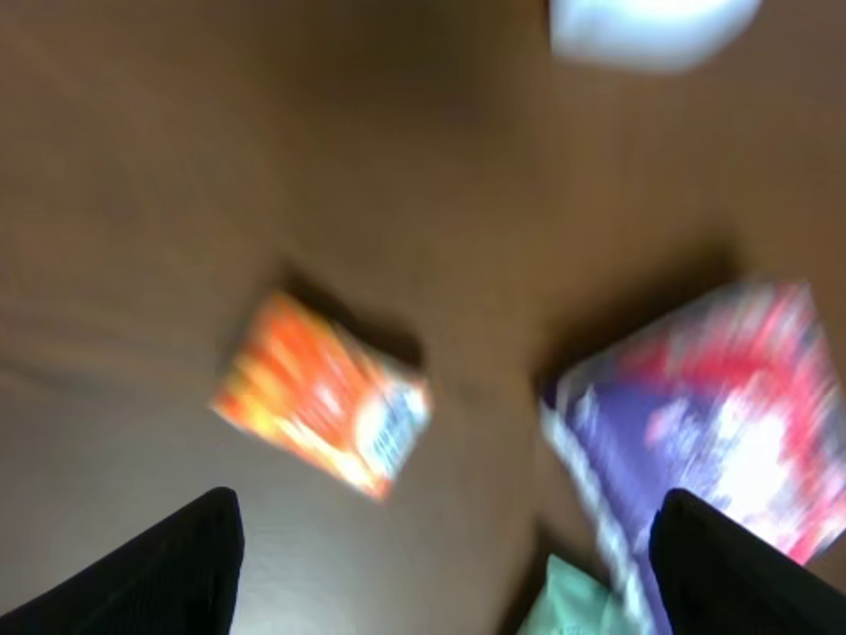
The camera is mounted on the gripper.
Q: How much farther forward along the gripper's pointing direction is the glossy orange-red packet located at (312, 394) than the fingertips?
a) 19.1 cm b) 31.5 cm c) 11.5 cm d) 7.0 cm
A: c) 11.5 cm
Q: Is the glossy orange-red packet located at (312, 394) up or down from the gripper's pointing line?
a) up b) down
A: b) down
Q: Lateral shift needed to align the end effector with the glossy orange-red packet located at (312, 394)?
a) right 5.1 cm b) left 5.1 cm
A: b) left 5.1 cm
